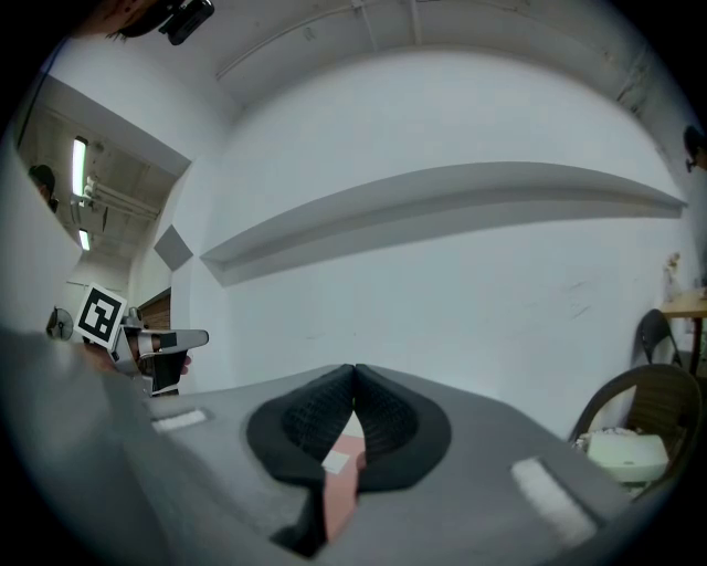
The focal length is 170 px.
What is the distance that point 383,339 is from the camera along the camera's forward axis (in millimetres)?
542

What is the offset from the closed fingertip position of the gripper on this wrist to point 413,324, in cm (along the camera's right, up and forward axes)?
(20.2, -8.7, 41.5)

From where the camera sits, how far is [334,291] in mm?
625

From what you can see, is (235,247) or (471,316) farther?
(235,247)

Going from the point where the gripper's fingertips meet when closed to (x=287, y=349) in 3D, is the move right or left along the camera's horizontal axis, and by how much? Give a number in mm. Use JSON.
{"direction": "left", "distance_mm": 273}

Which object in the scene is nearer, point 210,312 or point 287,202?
point 287,202

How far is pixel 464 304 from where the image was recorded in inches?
18.99

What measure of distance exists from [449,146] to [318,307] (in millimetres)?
733

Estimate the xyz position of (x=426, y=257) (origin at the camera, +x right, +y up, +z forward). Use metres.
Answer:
(0.250, 0.086, 0.543)

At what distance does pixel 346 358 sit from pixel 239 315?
61.8 cm

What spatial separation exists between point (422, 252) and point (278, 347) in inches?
27.35

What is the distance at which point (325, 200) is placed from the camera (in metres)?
0.524

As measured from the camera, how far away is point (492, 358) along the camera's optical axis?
0.424 meters

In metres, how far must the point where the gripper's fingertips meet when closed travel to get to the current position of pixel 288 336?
0.635

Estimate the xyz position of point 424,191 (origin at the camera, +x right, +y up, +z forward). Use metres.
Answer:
(0.250, 0.320, 0.524)

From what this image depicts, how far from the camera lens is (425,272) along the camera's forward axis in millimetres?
536

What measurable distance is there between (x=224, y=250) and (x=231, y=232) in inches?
6.11

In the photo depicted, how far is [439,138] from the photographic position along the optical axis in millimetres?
421

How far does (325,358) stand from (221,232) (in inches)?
29.72

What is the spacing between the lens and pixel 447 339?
1.577 ft

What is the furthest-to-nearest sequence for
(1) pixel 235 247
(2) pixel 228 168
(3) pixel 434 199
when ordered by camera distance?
(2) pixel 228 168, (1) pixel 235 247, (3) pixel 434 199

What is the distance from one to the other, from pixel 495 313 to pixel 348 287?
517 mm

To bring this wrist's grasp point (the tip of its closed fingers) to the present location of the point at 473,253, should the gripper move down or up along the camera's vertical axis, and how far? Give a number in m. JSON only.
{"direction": "up", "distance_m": 0.149}

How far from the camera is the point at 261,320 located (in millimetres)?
715

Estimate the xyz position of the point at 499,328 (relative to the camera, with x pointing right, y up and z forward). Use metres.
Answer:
(0.476, -0.154, 0.432)

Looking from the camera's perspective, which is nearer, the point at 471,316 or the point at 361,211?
the point at 471,316

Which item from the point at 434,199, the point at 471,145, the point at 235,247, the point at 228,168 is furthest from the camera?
the point at 228,168
